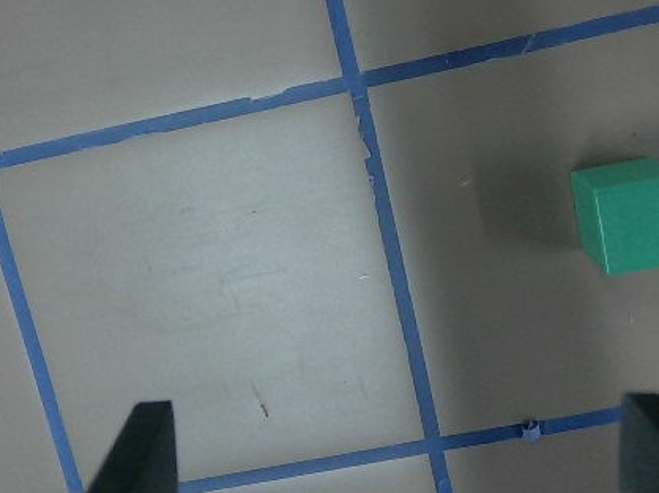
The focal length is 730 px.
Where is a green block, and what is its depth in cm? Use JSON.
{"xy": [634, 207], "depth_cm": 38.6}
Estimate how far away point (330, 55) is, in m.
0.429
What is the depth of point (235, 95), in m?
0.436
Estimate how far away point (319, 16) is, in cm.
42.5
